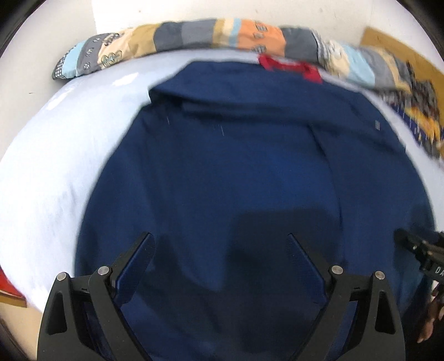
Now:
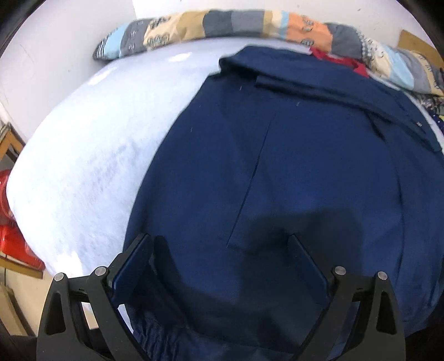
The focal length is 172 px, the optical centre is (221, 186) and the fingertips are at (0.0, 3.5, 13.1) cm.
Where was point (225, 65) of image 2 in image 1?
[156, 93]
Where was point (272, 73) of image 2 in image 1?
[203, 98]
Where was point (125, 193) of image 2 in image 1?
[70, 240]
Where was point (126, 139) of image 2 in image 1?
[67, 186]
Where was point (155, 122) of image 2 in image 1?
[90, 166]
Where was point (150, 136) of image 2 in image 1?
[85, 184]
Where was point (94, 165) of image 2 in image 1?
[46, 210]
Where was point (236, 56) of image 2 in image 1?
[169, 81]
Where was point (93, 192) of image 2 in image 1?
[48, 236]
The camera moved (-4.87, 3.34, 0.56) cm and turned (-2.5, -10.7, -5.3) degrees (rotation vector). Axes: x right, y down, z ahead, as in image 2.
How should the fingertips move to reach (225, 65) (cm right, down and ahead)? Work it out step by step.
Match in image 1: (156, 93)
Lens distortion: too large to triangulate
Estimated depth ≈ 20.8 cm
Right of the camera ≈ 0.6 cm
Down from the camera ≈ -17.9 cm
Offset = (right, down, depth) - fingertips = (0.6, -17.9, 20.8) - (0.0, 3.5, 13.1) = (0.6, -21.4, 7.7) cm
Between the fingers? no
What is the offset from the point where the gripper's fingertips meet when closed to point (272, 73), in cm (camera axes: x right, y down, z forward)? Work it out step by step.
Match in image 1: (203, 98)
Lens distortion: too large to triangulate
Estimated depth ≈ 20.0 cm
Right of the camera ≈ 7.4 cm
Down from the camera ≈ -16.2 cm
Offset = (right, down, depth) - fingertips = (7.4, -16.2, 20.0) - (0.0, 3.5, 13.1) = (7.4, -19.7, 6.9) cm
Between the fingers? no
